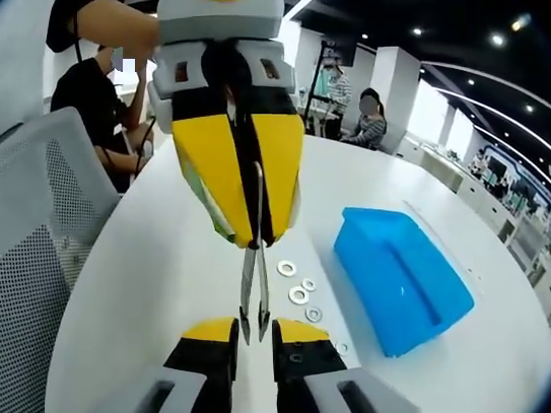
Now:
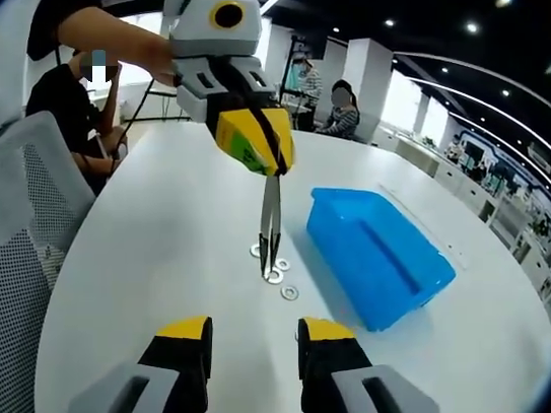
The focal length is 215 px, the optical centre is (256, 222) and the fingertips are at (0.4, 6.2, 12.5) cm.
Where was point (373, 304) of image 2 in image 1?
[393, 330]
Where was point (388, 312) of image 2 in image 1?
[406, 338]
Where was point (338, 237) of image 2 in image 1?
[364, 259]
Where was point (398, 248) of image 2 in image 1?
[421, 272]
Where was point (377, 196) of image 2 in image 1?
[405, 217]
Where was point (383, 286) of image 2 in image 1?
[403, 312]
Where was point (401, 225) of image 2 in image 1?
[426, 249]
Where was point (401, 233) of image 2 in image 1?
[425, 257]
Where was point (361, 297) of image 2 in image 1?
[383, 323]
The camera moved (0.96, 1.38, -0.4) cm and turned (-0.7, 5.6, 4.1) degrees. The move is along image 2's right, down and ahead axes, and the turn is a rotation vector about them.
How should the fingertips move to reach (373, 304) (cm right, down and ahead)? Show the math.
Match in image 1: (393, 330)
Lens distortion: too large to triangulate
Estimated depth ≈ 15.2 cm
Right of the camera ≈ 9.9 cm
Down from the camera ≈ 7.0 cm
From the fingertips = (right, down, depth) − fingertips = (9.9, 7.0, 15.2) − (0.4, 6.2, 12.5) = (9.5, 0.8, 2.7) cm
Between the fingers? no
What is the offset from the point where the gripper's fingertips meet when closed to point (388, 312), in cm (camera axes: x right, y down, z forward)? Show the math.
Match in image 1: (406, 338)
Lens distortion: too large to triangulate
Estimated depth ≈ 13.6 cm
Right of the camera ≈ 10.4 cm
Down from the camera ≈ 7.1 cm
From the fingertips = (right, down, depth) − fingertips = (10.4, 7.1, 13.6) − (0.4, 6.2, 12.5) = (10.0, 0.9, 1.1) cm
Between the fingers? no
